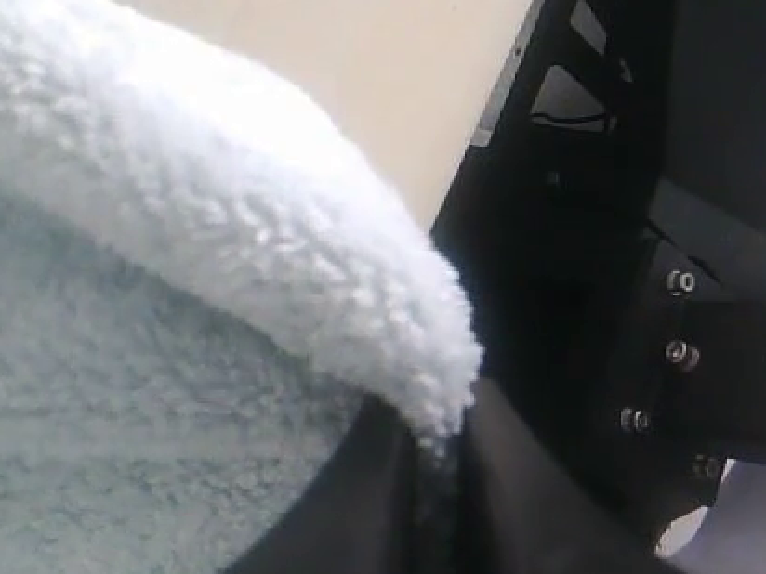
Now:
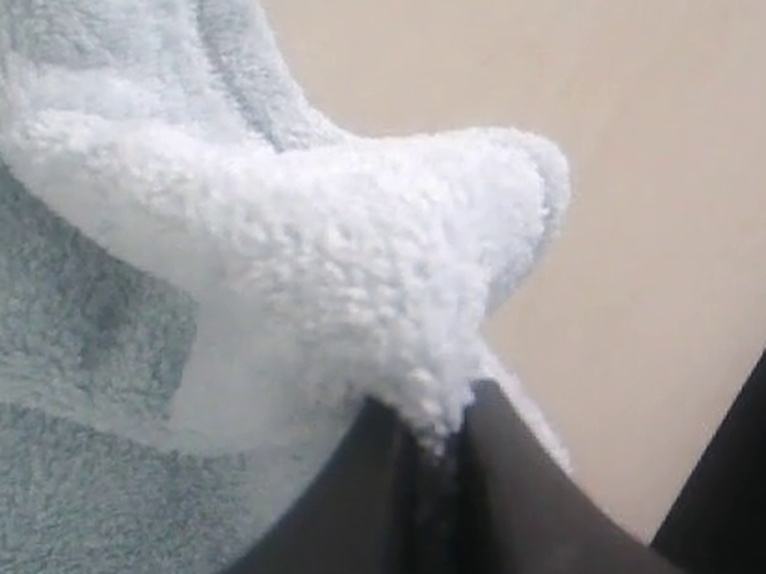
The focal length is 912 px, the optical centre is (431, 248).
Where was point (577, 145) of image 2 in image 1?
[205, 21]
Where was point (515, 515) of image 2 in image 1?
on the gripper
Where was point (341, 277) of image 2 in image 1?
moved
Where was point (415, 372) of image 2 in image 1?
moved
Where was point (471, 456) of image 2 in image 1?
on the gripper
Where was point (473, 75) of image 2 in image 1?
out of view
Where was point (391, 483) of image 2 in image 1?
on the gripper
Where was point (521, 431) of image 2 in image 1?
on the gripper
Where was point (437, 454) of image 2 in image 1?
on the gripper
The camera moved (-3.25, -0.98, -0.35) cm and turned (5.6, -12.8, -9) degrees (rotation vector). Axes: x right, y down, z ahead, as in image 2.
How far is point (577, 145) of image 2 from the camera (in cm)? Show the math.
Same point in image 1: (205, 21)
Lens distortion: small
Corrected for the turn = (205, 21) rotated by (-5.6, 12.8, 9) degrees = (444, 103)
Shift in x = 444 - 577 = -133 px
Pixels from centre = 444 - 431 = 13 px
Depth = (focal length * move right - pixels from centre * move ahead) / shift = (912 * (-3.25) - 13 * (-0.35)) / (-133) = (-2964 - (-4.55)) / (-133) = -2959.45 / (-133) = 22.3 cm
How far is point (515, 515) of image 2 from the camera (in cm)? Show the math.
Same point in image 1: it moves with the camera, so can't triangulate
Estimated depth ≈ 8.2 cm
